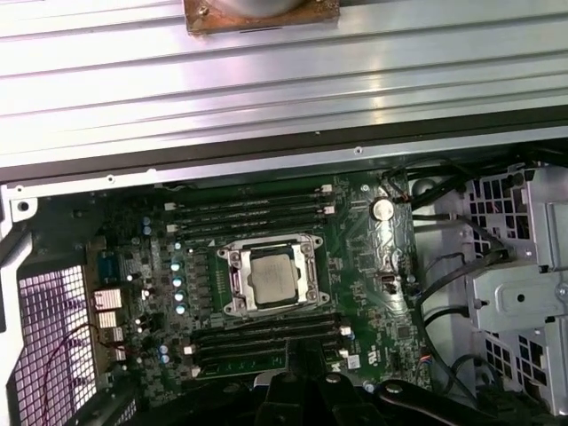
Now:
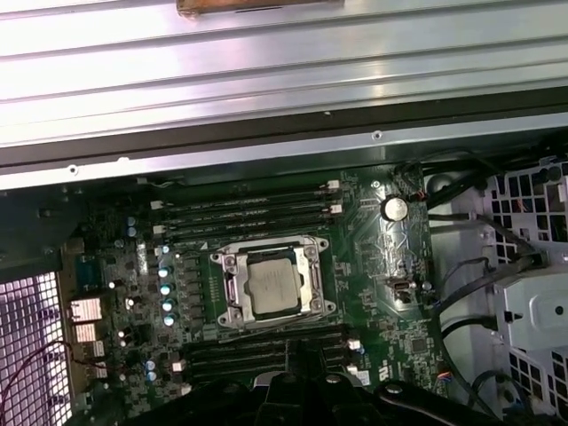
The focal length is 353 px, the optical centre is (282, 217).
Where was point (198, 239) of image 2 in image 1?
[206, 237]
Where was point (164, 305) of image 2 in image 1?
[176, 296]
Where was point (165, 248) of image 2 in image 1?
[177, 244]
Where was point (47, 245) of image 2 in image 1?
[77, 242]
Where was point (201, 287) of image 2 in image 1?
[208, 280]
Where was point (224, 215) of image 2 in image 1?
[229, 215]
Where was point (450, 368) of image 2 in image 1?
[431, 353]
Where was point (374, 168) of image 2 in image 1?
[364, 173]
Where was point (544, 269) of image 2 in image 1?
[510, 262]
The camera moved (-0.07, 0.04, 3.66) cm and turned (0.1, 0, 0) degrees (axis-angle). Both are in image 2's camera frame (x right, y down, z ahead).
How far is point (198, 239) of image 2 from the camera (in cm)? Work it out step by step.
Match in image 1: (206, 237)
Lens distortion: small
Corrected for the turn = (206, 237) rotated by (-0.1, 0, 0) degrees = (206, 238)
Parallax in x = 206 − 198 = 8 px, too small to triangulate
Depth ≈ 30.7 cm
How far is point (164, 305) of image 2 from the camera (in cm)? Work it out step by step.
Match in image 1: (176, 296)
Lens distortion: small
Corrected for the turn = (176, 296) rotated by (-0.1, 0, 0) degrees = (176, 297)
Parallax in x = 176 − 164 = 12 px
Pixels from centre = 176 − 282 = -106 px
Depth = (focal length × move right − pixels from centre × move ahead) / parallax = (353 × (-0.07) − (-106) × 3.66) / 12 = (-24.71 − (-387.96)) / 12 = 363.25 / 12 = 30.3 cm
